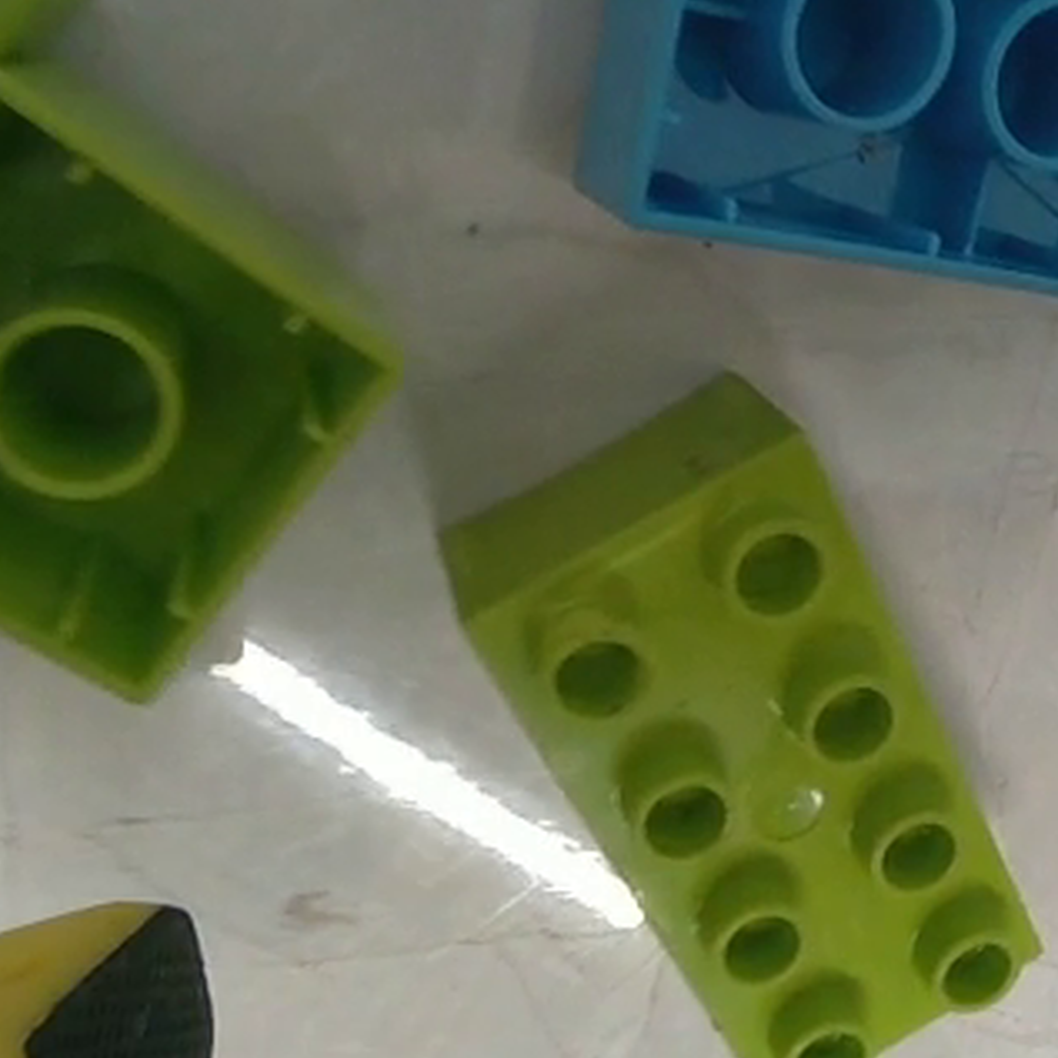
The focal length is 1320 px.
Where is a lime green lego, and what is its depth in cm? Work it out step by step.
Pixel: (745, 739)
Endpoints: (600, 837), (911, 662)
Apparent span = √((911 − 600)² + (837 − 662)²) = 357 px
Actual span ≈ 3.1 cm
Distance = focal length × actual span / apparent span = 1320 × 3.1 / 357 = 11.5 cm
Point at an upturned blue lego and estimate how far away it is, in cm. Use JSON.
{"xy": [1032, 81], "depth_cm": 10.2}
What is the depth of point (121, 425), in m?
0.095
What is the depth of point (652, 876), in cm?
11.3
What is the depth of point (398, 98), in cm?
10.6
